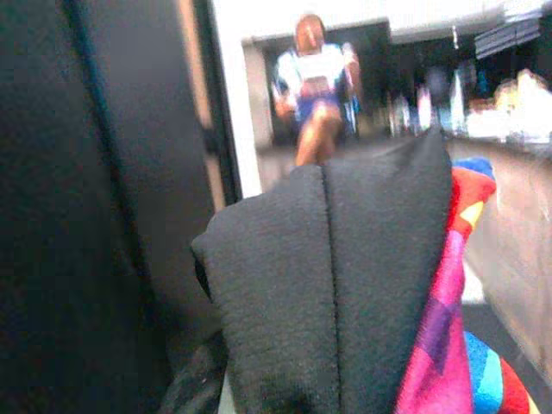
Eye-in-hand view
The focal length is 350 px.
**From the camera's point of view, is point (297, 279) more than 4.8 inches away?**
nope

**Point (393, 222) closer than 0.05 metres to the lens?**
nope

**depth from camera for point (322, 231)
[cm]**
7.2 centimetres

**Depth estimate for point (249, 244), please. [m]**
0.071 metres

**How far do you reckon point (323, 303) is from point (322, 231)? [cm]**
1.4 centimetres

